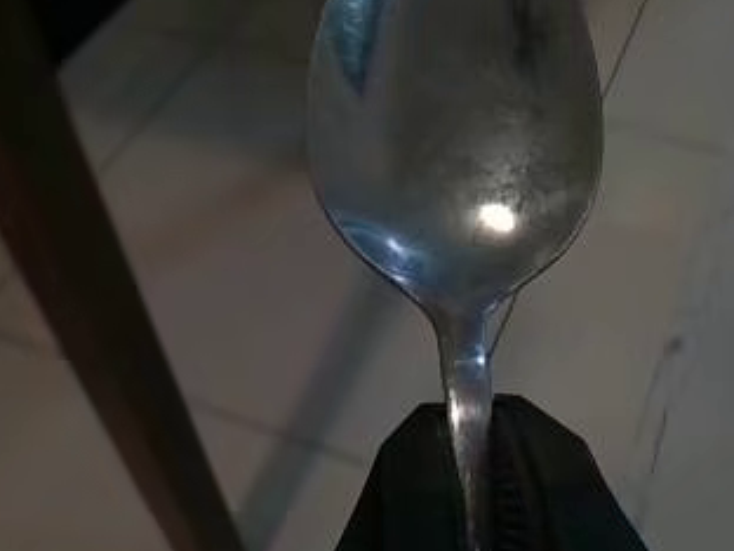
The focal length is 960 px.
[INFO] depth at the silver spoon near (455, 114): 5 inches
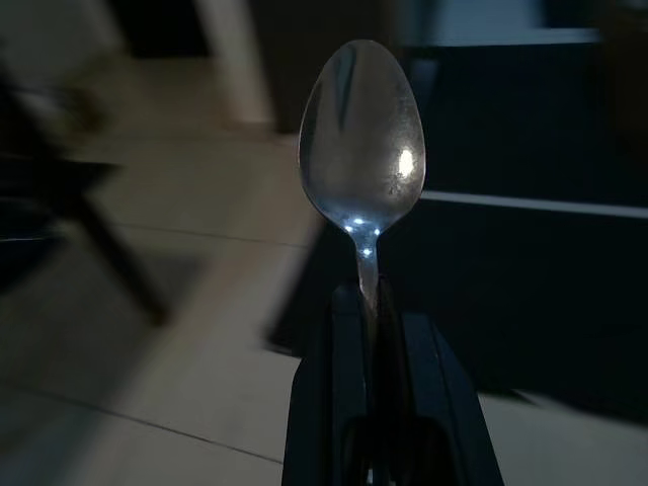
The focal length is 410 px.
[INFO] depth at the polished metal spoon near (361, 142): 5 inches
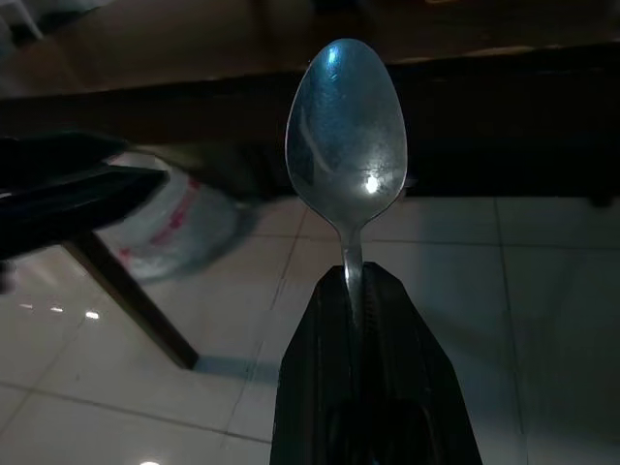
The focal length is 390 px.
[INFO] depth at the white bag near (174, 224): 43 inches
